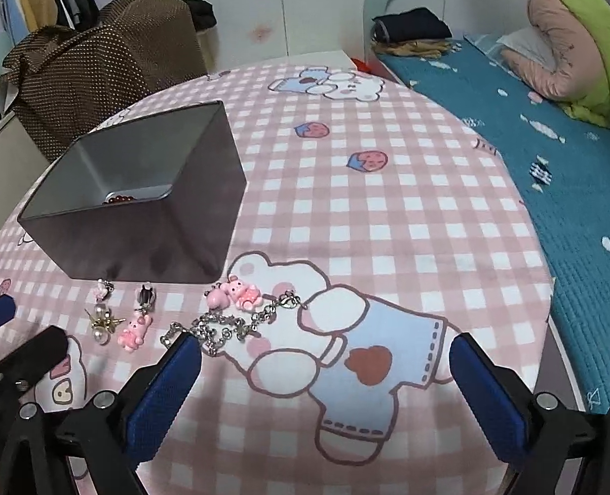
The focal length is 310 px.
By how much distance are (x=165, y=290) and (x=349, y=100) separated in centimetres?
24.9

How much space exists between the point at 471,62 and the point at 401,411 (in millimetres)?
1432

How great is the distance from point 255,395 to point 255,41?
1531mm

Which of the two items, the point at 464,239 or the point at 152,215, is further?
the point at 464,239

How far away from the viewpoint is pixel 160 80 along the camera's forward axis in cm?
73.6

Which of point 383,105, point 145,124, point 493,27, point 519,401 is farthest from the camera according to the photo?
point 493,27

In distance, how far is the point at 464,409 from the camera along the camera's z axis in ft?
0.374

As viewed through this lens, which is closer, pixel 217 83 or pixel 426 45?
pixel 217 83

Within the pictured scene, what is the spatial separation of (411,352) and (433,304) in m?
0.029

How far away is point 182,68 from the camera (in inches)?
33.60

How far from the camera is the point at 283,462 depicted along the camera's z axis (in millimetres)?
113

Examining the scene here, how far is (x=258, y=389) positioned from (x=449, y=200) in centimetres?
16.5

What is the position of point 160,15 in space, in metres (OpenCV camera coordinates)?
(-0.454, -0.707, 0.684)

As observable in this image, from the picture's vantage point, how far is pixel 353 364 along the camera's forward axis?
0.138m

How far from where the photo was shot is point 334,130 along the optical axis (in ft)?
0.851

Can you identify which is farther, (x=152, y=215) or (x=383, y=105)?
(x=383, y=105)

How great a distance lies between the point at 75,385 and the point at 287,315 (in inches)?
5.69

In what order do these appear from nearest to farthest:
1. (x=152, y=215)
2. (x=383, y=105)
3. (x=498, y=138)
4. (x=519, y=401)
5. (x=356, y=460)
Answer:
(x=519, y=401)
(x=356, y=460)
(x=152, y=215)
(x=383, y=105)
(x=498, y=138)

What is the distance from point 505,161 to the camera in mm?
628

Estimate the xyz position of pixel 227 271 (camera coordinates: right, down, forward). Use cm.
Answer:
(-4.6, 1.4, 18.1)

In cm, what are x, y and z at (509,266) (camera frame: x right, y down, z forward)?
(12.0, 1.1, 15.5)

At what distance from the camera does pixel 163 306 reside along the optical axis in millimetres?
171

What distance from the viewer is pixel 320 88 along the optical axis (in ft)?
1.047
